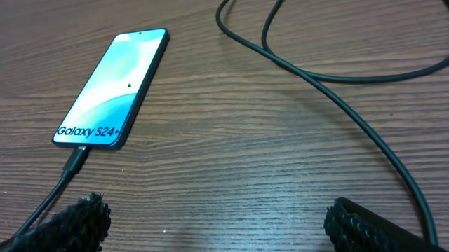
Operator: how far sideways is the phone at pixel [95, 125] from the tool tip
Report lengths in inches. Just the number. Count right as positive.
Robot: -4.6
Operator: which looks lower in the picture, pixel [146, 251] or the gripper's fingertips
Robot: pixel [146, 251]
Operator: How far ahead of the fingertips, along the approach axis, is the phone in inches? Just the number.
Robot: 4.5
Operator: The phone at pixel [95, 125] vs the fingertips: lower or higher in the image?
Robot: higher
